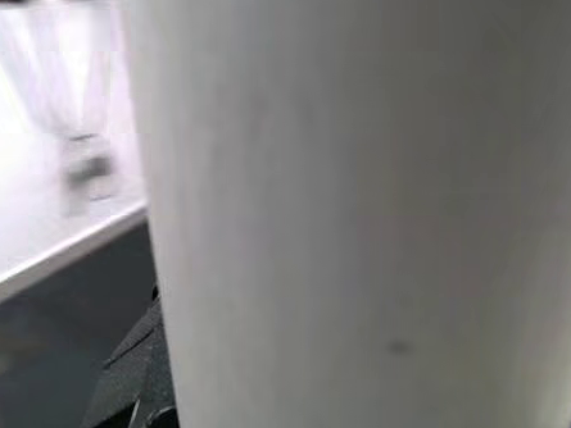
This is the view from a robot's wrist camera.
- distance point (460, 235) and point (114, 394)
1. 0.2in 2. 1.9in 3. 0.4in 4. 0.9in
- 2
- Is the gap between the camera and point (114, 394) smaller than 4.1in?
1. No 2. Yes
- 2
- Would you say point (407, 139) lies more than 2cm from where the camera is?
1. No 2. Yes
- 2
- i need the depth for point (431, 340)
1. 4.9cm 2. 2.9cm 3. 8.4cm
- 1
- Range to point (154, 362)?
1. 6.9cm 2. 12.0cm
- 1
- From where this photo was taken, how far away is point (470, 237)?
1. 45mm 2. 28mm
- 1
